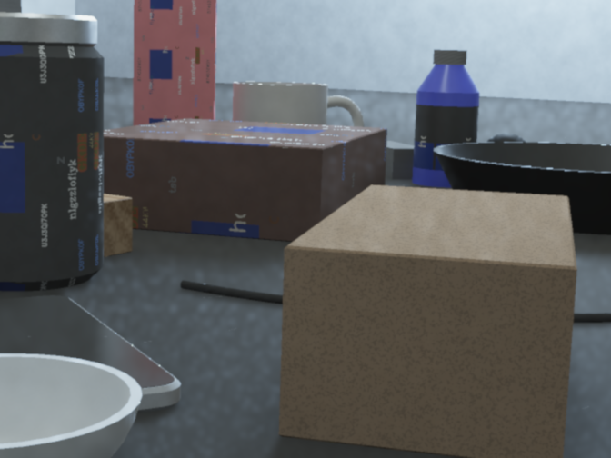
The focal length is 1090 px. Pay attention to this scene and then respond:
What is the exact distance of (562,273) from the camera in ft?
1.021

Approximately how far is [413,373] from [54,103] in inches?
10.12

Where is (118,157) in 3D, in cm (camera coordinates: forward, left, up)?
(70.2, 12.1, 4.6)

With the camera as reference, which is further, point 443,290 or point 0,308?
point 0,308

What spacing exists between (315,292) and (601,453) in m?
0.101

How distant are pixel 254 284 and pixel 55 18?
0.164 m

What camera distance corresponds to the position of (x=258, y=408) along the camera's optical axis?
1.194ft

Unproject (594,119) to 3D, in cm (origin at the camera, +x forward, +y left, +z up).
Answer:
(211.2, -55.6, 21.1)

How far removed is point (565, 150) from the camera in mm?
945

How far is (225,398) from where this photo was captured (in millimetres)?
373

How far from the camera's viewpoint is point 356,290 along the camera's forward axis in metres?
0.325

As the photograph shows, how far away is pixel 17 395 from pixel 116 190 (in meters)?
0.395

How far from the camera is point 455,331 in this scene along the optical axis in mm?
320

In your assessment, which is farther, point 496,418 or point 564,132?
point 564,132

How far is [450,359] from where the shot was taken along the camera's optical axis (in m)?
0.322

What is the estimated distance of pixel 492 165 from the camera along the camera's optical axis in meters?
0.754

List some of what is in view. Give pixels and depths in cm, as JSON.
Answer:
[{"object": "box", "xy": [431, 323], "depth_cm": 32.2}, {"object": "jar", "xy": [21, 150], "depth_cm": 50.4}, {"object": "bottle", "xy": [444, 114], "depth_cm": 97.0}]
